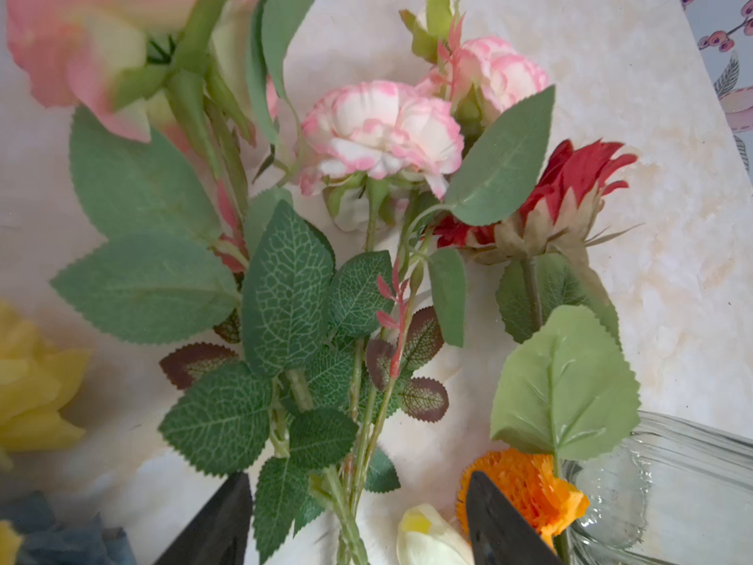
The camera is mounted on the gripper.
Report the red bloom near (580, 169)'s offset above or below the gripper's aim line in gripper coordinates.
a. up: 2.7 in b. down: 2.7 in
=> a
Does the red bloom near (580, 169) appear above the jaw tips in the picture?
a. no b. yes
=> b
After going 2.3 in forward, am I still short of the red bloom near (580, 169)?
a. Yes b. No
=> a
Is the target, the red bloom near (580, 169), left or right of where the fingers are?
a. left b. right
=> b
